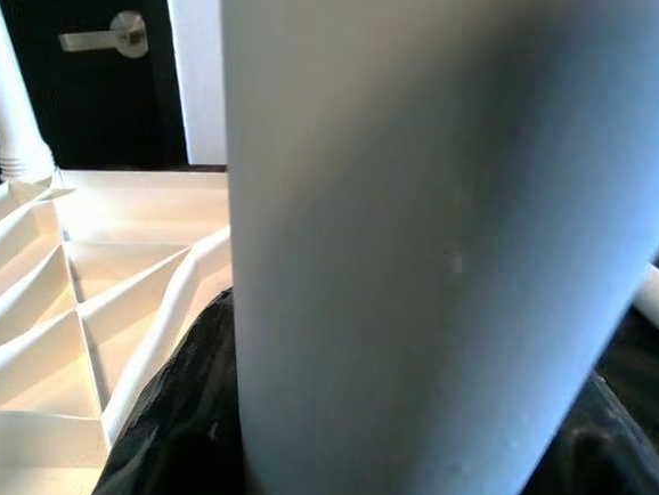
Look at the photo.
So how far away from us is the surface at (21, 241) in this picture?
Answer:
38.3 cm
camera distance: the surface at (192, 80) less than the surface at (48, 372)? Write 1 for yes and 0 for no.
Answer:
0
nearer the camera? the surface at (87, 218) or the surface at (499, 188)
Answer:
the surface at (499, 188)
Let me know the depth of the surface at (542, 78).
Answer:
4.3 cm
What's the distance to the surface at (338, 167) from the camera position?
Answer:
4.9 cm
